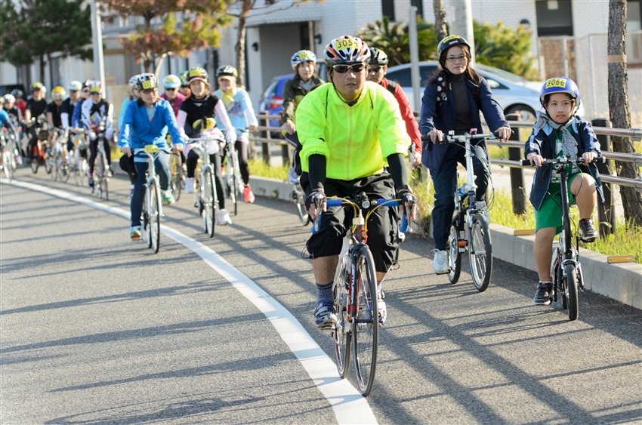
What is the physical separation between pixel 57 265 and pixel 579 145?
608 centimetres

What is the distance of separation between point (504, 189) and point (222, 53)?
32338mm

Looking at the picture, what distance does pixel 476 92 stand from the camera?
27.2 ft

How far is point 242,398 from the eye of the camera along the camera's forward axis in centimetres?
552

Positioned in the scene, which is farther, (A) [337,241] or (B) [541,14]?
(B) [541,14]

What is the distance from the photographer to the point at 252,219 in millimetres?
13312

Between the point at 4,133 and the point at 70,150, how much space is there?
2.73 meters

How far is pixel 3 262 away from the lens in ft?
37.3

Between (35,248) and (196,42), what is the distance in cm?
1944

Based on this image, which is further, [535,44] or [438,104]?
[535,44]

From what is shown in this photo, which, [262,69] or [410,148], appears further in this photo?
[262,69]

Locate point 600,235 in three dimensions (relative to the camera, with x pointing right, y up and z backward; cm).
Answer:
(238, -19, -870)

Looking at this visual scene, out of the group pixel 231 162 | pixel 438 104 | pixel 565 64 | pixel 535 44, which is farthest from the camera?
pixel 535 44

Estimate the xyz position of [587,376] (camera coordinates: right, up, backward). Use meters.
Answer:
(1.45, -0.89, -5.52)

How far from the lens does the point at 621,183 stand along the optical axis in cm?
816

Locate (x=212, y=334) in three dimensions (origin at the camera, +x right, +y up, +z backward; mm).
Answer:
(-756, -853, -7105)

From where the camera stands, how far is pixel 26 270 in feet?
35.0

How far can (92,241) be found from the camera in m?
12.4

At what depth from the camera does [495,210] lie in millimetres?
10648

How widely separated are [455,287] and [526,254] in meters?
0.91

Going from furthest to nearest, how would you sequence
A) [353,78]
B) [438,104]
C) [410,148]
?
[410,148] > [438,104] > [353,78]

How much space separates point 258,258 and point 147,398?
4633 millimetres

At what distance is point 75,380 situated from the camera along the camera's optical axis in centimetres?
613
